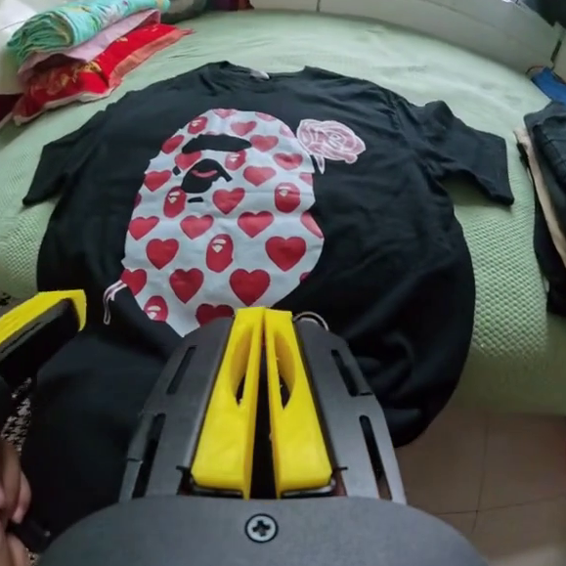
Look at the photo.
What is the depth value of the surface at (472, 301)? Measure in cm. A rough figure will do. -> 27 cm
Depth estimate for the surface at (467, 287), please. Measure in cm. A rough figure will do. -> 28 cm
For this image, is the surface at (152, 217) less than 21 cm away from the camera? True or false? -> False
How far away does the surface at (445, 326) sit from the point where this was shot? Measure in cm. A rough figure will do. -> 27 cm
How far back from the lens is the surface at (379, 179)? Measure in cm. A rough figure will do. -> 35 cm
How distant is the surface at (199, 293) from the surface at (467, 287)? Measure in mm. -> 307 mm
